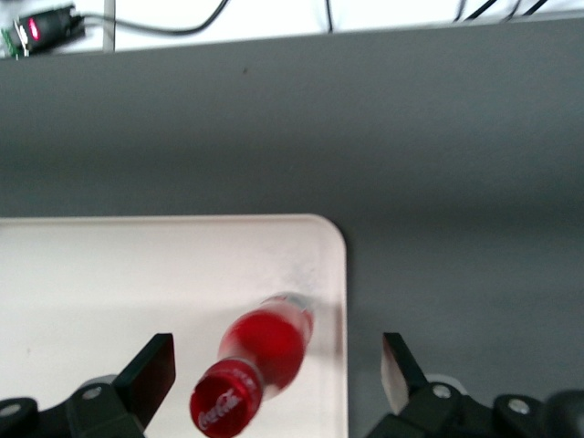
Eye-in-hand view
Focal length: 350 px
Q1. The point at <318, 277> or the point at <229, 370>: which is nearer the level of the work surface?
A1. point at <318, 277>

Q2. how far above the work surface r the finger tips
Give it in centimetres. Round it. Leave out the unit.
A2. 17

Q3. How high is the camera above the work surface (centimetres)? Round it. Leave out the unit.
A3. 33

